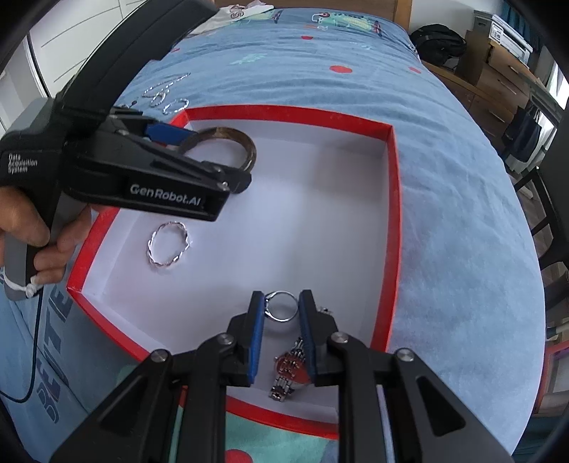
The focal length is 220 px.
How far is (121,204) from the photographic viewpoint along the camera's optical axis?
0.072 meters

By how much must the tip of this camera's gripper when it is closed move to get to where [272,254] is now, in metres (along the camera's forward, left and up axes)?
(0.011, 0.007, 0.027)

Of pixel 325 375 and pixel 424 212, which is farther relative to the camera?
pixel 424 212

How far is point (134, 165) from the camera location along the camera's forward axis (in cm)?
6.9

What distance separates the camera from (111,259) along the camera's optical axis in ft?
0.470

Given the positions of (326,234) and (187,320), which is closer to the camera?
(187,320)

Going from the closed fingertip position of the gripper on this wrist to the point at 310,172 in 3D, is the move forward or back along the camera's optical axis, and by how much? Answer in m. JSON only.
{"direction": "forward", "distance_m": 0.040}

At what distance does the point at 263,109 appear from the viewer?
0.166 metres

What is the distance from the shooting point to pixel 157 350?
2.56 inches

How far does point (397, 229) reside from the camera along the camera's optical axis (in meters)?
0.106

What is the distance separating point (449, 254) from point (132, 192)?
0.192 metres

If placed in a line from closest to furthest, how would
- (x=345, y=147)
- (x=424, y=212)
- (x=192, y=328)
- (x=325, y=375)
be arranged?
1. (x=325, y=375)
2. (x=192, y=328)
3. (x=424, y=212)
4. (x=345, y=147)

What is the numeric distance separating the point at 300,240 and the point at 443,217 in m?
0.119

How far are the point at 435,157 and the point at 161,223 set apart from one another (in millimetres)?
264

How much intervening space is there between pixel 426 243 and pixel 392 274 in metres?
0.060

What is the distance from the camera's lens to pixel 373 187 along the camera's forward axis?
15.7 centimetres

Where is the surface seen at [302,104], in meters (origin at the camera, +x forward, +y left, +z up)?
(0.224, -0.025, 0.162)

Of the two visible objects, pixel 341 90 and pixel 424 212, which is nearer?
pixel 424 212

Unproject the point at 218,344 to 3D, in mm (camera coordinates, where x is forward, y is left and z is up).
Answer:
(73, 23, -40)

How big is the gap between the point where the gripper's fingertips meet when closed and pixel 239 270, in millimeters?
33

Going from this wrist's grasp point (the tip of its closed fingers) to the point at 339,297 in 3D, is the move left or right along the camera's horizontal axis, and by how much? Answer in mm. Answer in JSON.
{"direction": "right", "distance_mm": 34}

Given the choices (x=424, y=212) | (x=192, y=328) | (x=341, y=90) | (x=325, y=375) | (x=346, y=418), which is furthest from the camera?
(x=341, y=90)

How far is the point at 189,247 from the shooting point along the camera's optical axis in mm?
147

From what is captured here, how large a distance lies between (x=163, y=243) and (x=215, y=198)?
0.079m

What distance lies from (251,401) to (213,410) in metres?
0.072

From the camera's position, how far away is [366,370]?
5.6cm

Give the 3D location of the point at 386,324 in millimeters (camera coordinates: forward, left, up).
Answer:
(87, -48, -39)
